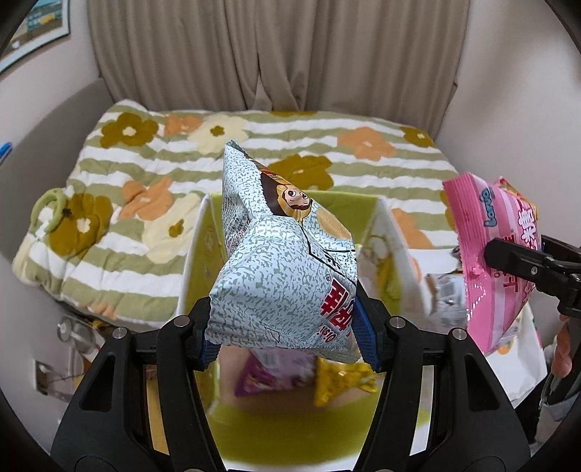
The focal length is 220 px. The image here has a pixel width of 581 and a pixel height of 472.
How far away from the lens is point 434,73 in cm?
86.7

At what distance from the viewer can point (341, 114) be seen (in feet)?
3.485

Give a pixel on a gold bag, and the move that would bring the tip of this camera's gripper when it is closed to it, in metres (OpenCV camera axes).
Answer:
[341, 379], offset (0.054, 0.129, 0.060)

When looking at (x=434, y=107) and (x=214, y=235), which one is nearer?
(x=214, y=235)

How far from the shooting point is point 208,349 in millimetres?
70

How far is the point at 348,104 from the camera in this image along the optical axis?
107.9cm

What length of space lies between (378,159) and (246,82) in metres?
0.719

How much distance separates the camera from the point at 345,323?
94mm

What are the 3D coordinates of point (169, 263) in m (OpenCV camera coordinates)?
(-0.321, 0.103, 0.521)

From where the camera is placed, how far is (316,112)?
1071mm

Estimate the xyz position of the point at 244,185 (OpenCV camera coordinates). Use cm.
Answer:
(-2.2, -1.9, 10.4)

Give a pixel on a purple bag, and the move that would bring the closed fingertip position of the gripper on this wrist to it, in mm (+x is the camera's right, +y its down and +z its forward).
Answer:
(269, 374), offset (-24, 128, 72)

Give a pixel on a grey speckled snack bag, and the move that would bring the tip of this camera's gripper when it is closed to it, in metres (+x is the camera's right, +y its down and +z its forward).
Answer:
(280,269), offset (-0.004, -0.019, -0.051)

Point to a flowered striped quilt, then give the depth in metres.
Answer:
[153, 189], 0.678 metres

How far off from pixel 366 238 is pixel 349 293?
10.33 inches

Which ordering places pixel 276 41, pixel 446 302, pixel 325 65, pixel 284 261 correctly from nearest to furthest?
pixel 284 261 → pixel 446 302 → pixel 276 41 → pixel 325 65

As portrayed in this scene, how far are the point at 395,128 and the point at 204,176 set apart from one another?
100.0 cm

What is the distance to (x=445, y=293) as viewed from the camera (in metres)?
0.297

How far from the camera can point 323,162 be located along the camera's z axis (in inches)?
32.17

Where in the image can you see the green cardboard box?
[291, 432]

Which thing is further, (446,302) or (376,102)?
(376,102)

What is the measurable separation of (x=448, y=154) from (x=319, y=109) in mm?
821
